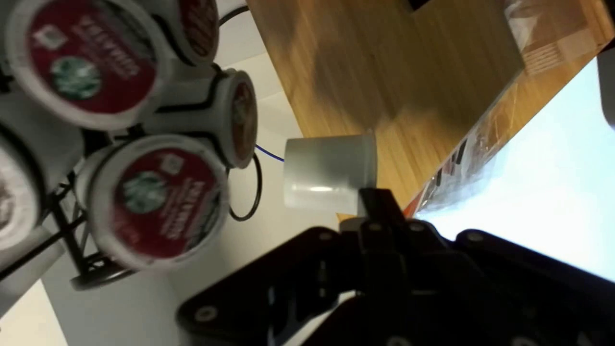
**Question:** If I'm looking through this camera, how far away is point (379, 163)?
**Answer:** It's roughly 256 millimeters from the lens.

**Question:** Given the cup at pixel (326, 173) and the wooden stand at pixel (336, 62), return the one farther from the camera.
**Answer:** The wooden stand is farther.

**Question:** how much farther is point (584, 53) compared to point (293, 199)
**Answer:** Depth difference is 79 millimeters.

